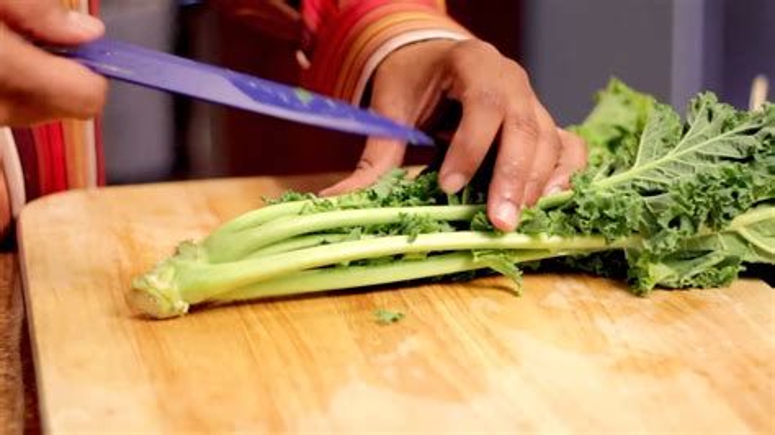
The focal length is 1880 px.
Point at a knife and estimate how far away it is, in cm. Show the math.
Position in the image: (231, 90)
Opposite edges: (48, 48), (430, 139)
Span in the image = √((430 − 48)² + (139 − 48)²) = 393 px
True span ≈ 18.8 cm
Distance = focal length × true span / span in the image = 1880 × 18.8 / 393 = 89.9 cm
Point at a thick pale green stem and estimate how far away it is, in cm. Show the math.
Position in the image: (342, 252)
Opposite edges: (175, 275), (633, 239)
Span in the image = √((633 − 175)² + (275 − 239)²) = 459 px
True span ≈ 22.4 cm
Distance = focal length × true span / span in the image = 1880 × 22.4 / 459 = 91.7 cm
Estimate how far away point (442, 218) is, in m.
0.948
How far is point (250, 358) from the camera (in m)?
0.869
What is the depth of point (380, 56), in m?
1.087
